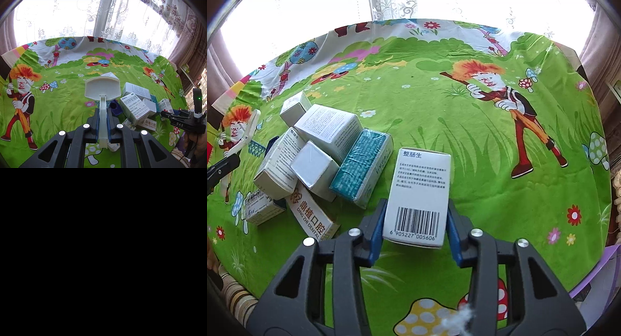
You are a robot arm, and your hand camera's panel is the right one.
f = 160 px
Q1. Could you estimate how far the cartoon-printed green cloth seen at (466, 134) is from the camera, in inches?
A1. The camera is separated from the cartoon-printed green cloth seen at (466, 134) by 6.9 inches.

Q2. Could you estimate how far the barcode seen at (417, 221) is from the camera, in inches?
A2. The camera is separated from the barcode seen at (417, 221) by 3.7 inches.

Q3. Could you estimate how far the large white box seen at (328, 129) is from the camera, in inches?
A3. The camera is separated from the large white box seen at (328, 129) by 5.4 inches.

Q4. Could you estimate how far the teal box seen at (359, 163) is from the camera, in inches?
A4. The camera is separated from the teal box seen at (359, 163) by 5.1 inches.

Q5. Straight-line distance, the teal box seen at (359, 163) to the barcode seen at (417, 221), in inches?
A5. The teal box seen at (359, 163) and the barcode seen at (417, 221) sit about 2.7 inches from each other.

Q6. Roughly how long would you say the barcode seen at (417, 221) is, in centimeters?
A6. Physically, the barcode seen at (417, 221) is about 2.6 centimeters in length.

